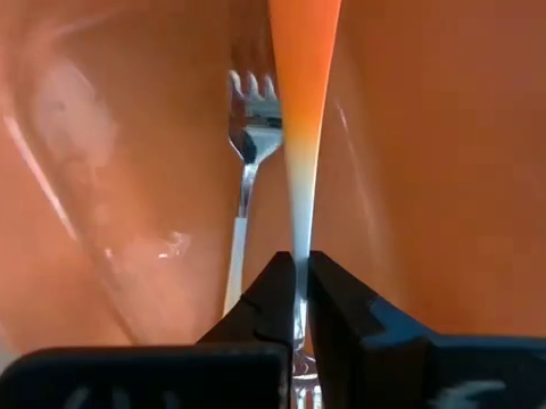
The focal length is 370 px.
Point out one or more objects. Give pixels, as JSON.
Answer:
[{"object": "red-handled fork", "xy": [300, 102]}, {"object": "red handle", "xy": [305, 57]}]

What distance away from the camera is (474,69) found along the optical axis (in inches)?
3.50

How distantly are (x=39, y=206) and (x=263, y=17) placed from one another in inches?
3.95

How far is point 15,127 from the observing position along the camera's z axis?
0.373 feet

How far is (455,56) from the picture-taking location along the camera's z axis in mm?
93

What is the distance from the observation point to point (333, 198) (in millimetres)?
149

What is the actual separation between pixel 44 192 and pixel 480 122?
133 millimetres

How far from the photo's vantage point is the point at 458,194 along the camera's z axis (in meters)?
0.11

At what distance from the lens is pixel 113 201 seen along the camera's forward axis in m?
0.13

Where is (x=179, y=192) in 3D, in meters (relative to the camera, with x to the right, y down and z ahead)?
(-0.035, -0.004, 0.136)

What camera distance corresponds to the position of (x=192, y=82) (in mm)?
128

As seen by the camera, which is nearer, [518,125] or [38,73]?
[518,125]

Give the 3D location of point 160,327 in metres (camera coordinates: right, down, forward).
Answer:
(-0.045, 0.050, 0.146)

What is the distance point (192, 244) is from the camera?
0.14m

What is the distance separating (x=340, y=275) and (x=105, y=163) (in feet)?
0.29

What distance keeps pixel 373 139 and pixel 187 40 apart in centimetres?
7.5

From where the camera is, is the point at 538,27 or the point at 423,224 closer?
the point at 538,27

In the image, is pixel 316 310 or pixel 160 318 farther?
pixel 160 318
